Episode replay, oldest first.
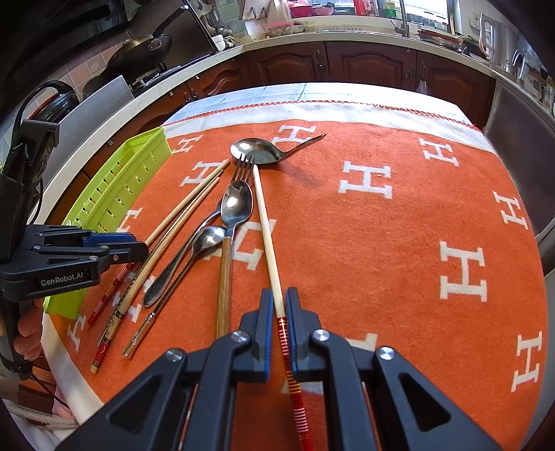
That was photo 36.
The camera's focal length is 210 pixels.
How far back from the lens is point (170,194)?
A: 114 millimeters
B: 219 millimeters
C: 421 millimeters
B
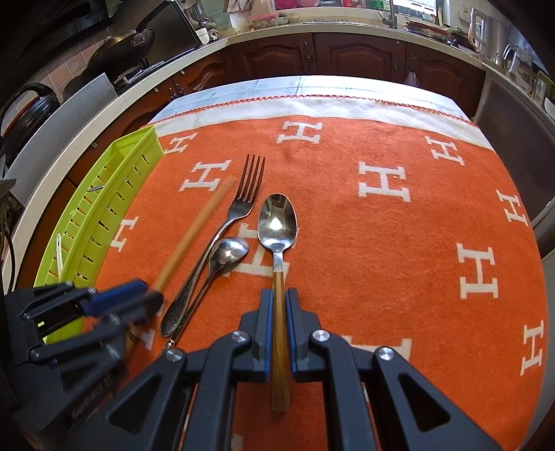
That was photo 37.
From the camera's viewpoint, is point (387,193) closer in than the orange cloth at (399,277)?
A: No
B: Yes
A
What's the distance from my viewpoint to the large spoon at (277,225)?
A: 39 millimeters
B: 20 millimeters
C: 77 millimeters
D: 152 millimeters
D
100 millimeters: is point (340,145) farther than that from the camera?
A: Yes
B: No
A
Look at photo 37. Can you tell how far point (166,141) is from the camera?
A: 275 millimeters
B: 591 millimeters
A
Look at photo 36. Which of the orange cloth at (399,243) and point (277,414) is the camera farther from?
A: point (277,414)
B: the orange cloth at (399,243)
B
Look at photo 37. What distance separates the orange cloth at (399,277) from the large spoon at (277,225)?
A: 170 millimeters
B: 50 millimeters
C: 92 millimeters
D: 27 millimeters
C
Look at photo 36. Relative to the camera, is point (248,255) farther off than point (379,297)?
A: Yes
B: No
A
